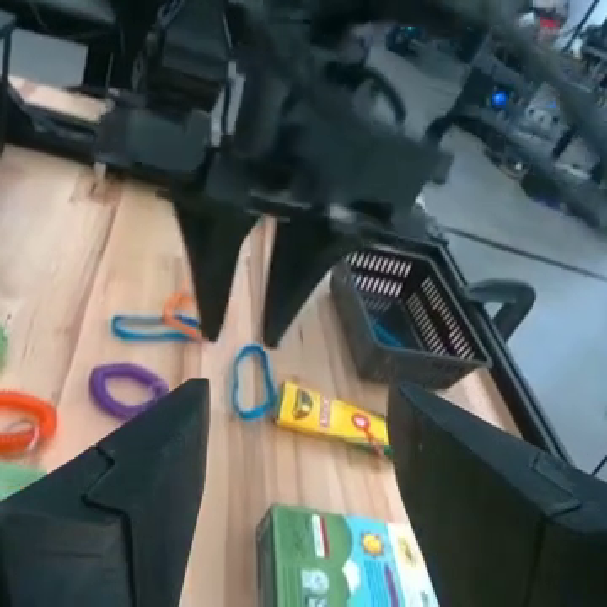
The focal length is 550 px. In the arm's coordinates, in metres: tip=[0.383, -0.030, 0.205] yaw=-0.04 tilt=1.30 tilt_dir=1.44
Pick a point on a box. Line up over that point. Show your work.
Box: pixel (339, 558)
Where the gripper would land: below the image
Gap right in the image ≈ 0.100 m
Gap up in the image ≈ 0.083 m
Image right, in the arm's axes = (cos(yaw), sin(yaw)) = (cos(-0.04), sin(-0.04)) = (0.999, -0.040)
Image up, in the arm's axes = (-sin(yaw), cos(yaw)) = (0.040, 0.999)
Move = gap right × image right + gap up × image up = 0.100 × (0.999, -0.040) + 0.083 × (0.040, 0.999) = (0.103, 0.079) m
Target = tip + move = (0.383, -0.030) + (0.103, 0.079) = (0.486, 0.049) m
Length of the move = √(0.103² + 0.079²) = 0.130 m
Lined up before moving (within 0.02 m)? 0.130 ≥ 0.02, so no
